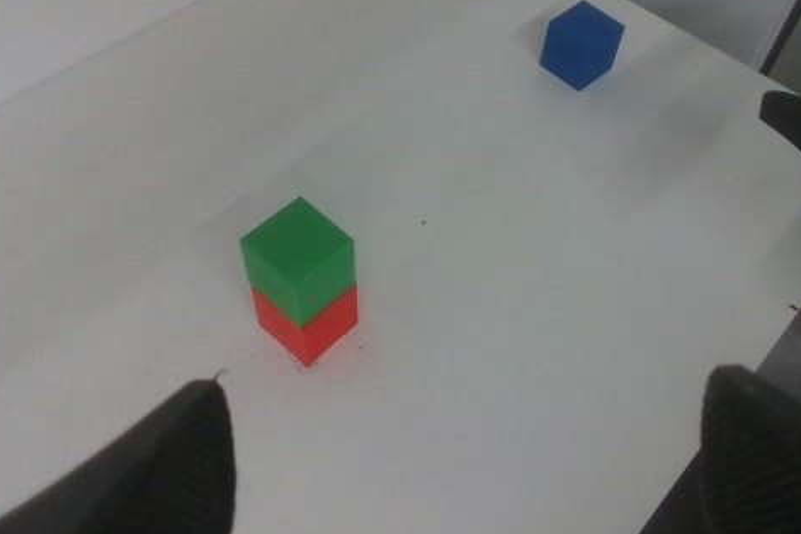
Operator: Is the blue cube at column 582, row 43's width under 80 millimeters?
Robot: Yes
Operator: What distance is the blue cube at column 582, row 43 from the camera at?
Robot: Roughly 67.3 centimeters.
